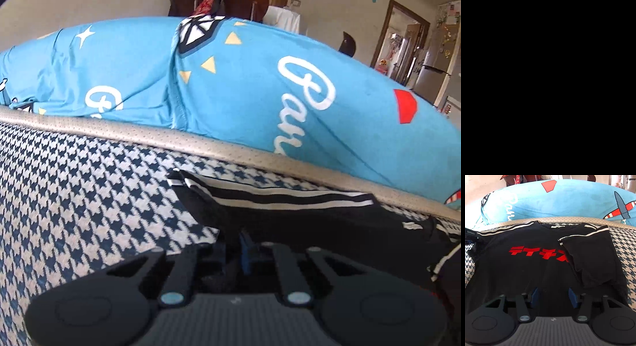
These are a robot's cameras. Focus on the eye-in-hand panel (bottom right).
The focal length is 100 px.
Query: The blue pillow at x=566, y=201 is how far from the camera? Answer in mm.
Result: around 319 millimeters
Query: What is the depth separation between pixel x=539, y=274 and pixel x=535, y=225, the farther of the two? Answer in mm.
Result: around 118 millimeters
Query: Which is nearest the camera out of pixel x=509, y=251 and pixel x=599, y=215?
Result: pixel x=509, y=251
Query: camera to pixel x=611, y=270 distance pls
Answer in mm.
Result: around 176 millimeters
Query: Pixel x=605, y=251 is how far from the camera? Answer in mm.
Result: around 207 millimeters
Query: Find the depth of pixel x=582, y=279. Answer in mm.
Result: around 174 millimeters
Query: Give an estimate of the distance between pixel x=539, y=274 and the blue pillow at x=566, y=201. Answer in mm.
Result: around 291 millimeters
